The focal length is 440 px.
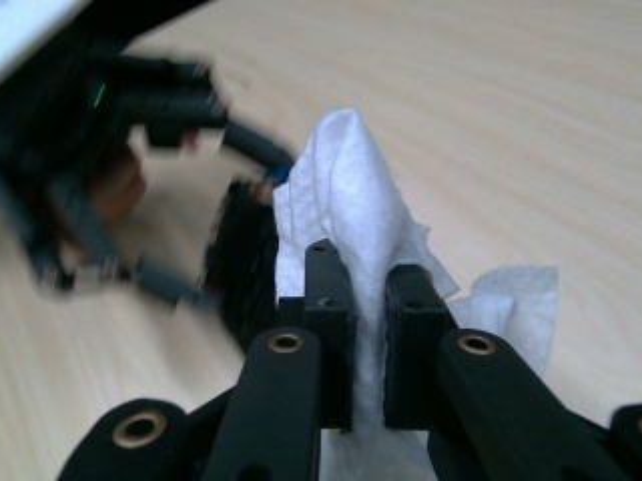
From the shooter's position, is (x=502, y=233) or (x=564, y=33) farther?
(x=564, y=33)

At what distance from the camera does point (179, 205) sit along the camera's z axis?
11.25 inches

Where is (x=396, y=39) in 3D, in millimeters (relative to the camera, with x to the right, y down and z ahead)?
(65, -174, 376)

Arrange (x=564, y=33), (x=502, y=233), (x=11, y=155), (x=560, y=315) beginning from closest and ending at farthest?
1. (x=11, y=155)
2. (x=560, y=315)
3. (x=502, y=233)
4. (x=564, y=33)

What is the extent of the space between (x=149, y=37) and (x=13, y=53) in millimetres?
388

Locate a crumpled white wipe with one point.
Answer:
(350, 181)

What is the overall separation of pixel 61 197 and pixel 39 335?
10.5 cm

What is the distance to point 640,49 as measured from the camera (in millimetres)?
305

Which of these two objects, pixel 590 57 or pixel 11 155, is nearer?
pixel 11 155

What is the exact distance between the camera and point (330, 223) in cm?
9.5

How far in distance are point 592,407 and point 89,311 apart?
24.7 centimetres

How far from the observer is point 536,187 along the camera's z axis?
0.24 meters

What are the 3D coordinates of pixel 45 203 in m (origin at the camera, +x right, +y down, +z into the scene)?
(-0.117, -0.016, 0.182)

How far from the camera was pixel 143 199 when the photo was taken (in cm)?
29.6

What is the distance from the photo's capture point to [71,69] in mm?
184

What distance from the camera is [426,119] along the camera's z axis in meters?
0.30

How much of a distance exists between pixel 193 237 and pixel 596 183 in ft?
0.76

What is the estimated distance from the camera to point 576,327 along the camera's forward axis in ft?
0.62
